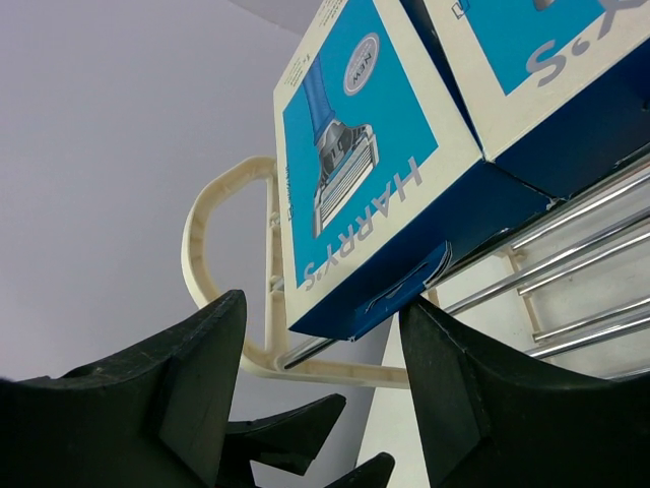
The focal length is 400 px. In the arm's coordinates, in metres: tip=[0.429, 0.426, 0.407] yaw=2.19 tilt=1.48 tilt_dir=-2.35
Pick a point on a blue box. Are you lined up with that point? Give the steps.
Blue box: pixel (391, 195)
Going straight down, the gripper lands at: (338, 298)
Offset right in the picture ≈ 0.038 m
Offset up in the picture ≈ 0.023 m
Picture right, in the arm's axes = (cos(yaw), sin(yaw)) = (cos(2.19), sin(2.19)) = (-0.580, 0.814)
Picture up, in the arm's axes = (-sin(yaw), cos(yaw)) = (-0.814, -0.580)
Move = offset right × picture right + offset up × picture up = 0.038 × (-0.580, 0.814) + 0.023 × (-0.814, -0.580) = (-0.041, 0.018) m
New position = tip + move = (0.429, 0.426) + (-0.041, 0.018) = (0.388, 0.444) m
Distance to move = √((-0.041)² + 0.018²) = 0.045 m
Lined up (within 0.02 m)? 0.045 ≥ 0.02, so no
